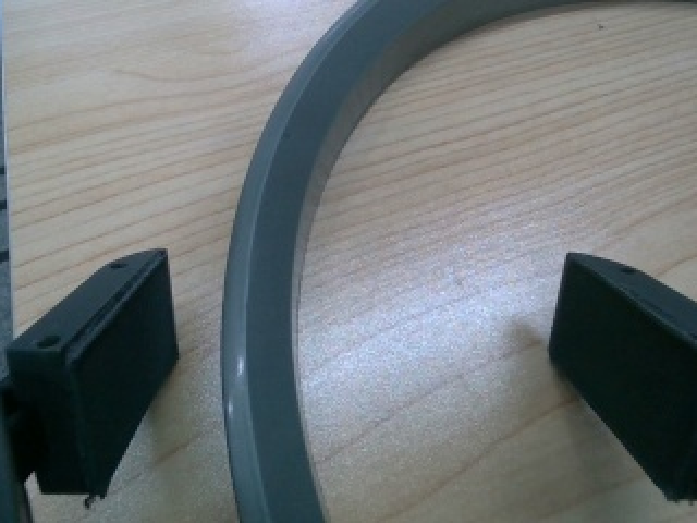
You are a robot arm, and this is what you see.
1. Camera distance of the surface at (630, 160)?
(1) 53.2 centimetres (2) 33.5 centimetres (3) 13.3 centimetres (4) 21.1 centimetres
(3)
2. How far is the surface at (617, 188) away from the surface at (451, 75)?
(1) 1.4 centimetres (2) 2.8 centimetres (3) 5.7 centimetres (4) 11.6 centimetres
(3)
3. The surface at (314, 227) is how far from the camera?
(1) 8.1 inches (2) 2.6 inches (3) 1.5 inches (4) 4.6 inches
(4)
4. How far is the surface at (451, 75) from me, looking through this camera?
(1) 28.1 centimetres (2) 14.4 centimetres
(2)
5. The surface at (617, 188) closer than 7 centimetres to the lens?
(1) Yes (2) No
(2)
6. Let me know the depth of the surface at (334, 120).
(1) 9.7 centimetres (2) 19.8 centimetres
(1)
